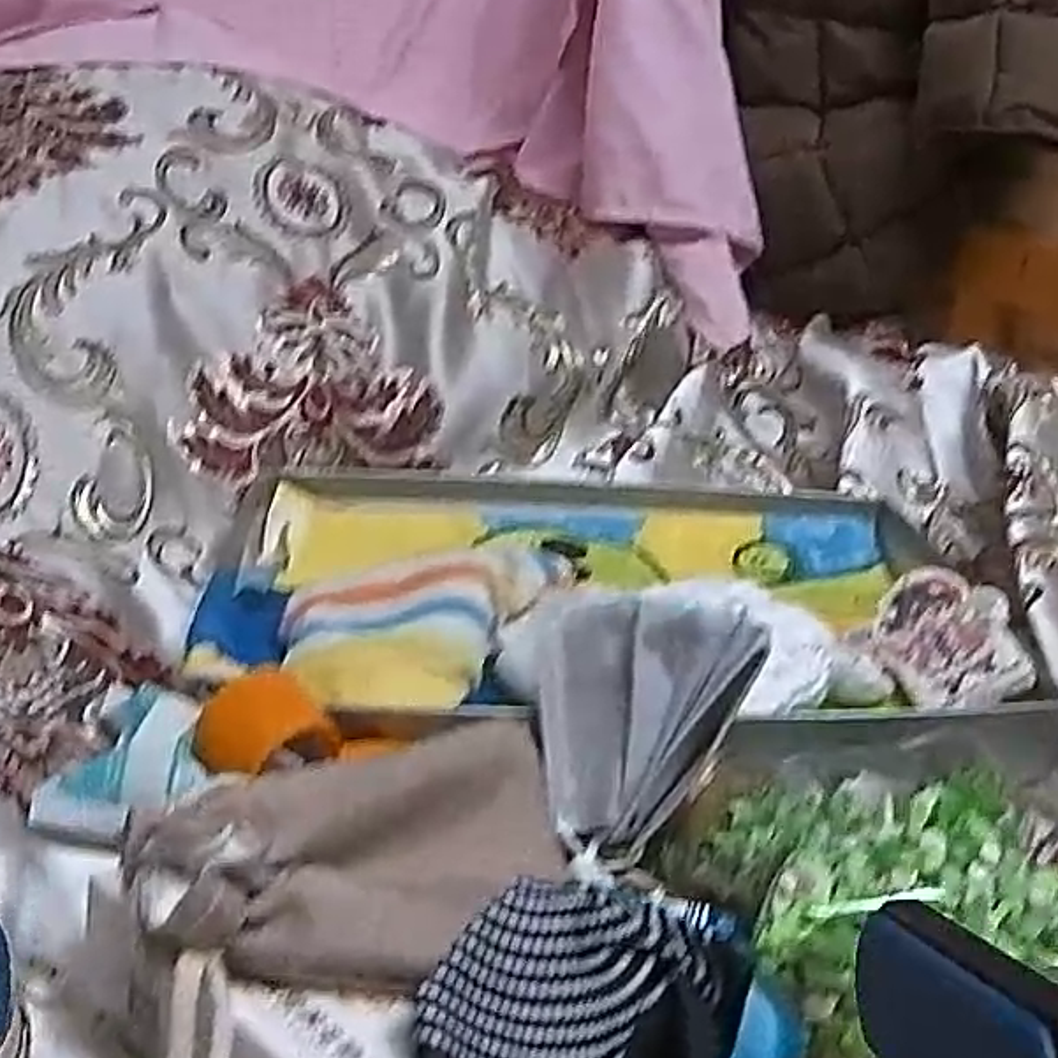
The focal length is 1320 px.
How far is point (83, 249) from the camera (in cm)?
71.0
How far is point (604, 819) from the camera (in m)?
0.435
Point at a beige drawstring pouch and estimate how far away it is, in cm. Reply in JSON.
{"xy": [365, 852], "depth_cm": 34.0}
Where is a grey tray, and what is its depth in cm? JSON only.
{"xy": [963, 736], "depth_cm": 47.8}
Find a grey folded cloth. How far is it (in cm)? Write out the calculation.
Position in the image: (638, 694)
Edge pixels: (529, 664), (705, 764)
Size in pixels = √((705 - 529)² + (764 - 664)²) = 202 px
True size ≈ 7.2 cm
Distance from the camera = focal length · true size / size in pixels = 1320 · 7.2 / 202 = 47.0 cm
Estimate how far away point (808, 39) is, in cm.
93.7
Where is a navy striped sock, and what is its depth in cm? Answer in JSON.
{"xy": [576, 1011], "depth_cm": 29.7}
